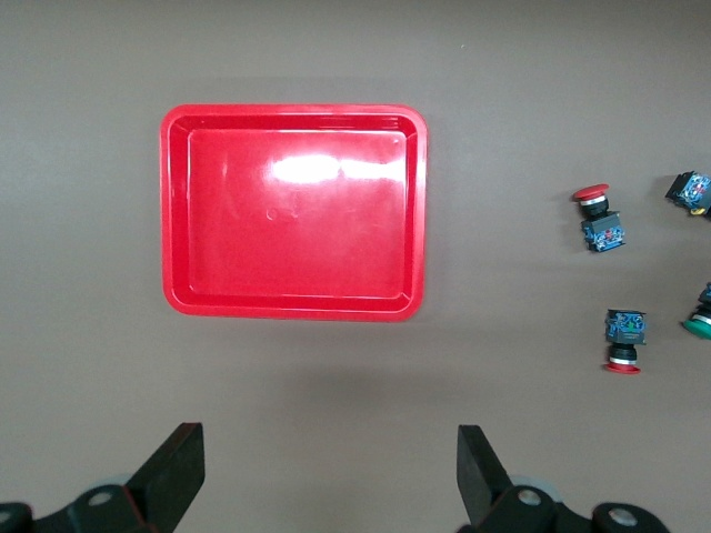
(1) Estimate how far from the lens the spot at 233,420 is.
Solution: I'd say 0.592 m.
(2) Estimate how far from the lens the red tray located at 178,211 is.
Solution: I'd say 0.550 m.
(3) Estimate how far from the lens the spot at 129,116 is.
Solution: I'd say 0.558 m.
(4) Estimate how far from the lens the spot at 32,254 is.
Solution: I'd say 0.584 m.
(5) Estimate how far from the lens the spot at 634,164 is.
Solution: I'd say 0.531 m.
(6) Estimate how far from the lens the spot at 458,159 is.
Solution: I'd say 0.542 m.
